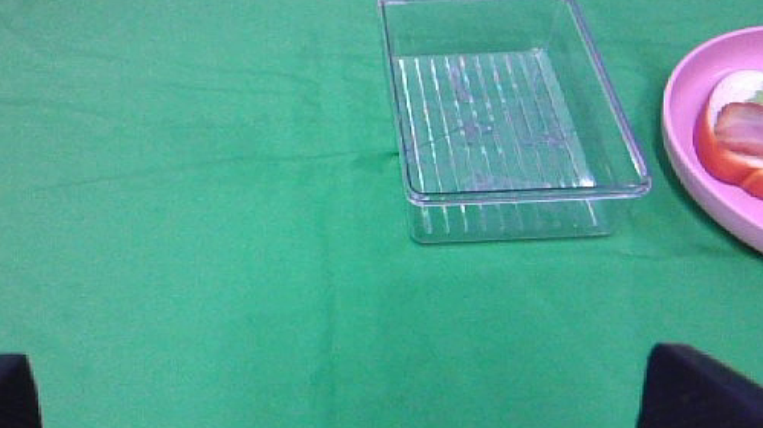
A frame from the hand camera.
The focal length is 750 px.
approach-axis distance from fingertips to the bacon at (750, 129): 0.33 m
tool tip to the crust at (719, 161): 0.42 m
